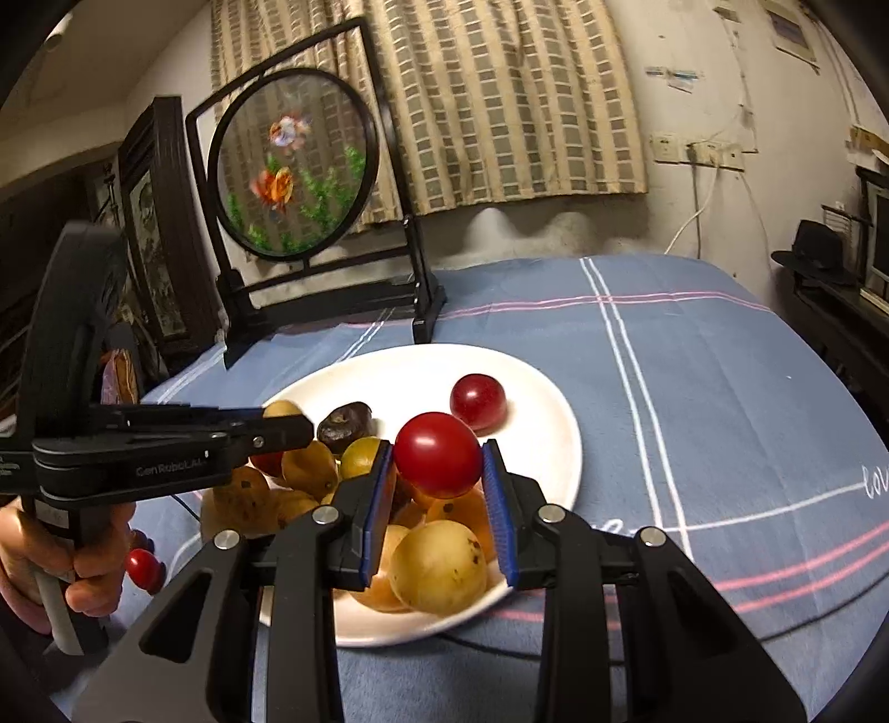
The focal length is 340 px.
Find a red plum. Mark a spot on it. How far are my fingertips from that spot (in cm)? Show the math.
Where the fingertips would meet: pixel (443, 457), depth ≈ 12.9 cm
Red plum: pixel (478, 401), depth ≈ 22.5 cm
Ahead = object depth − fingertip depth = 22.5 − 12.9 = 9.6 cm
Right of the fingertips ≈ 2.4 cm
Down from the fingertips ≈ -1.1 cm
Total distance = √(ahead² + right² + down²) = √(9.6² + 2.4² + (-1.1)²) = 10.0 cm
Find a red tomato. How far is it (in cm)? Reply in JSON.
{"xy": [436, 454], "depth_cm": 10.9}
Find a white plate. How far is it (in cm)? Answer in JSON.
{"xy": [550, 423], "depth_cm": 20.1}
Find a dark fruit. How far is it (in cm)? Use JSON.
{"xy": [345, 426], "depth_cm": 24.0}
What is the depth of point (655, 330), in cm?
28.3
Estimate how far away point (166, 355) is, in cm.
150.1
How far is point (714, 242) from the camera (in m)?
0.76
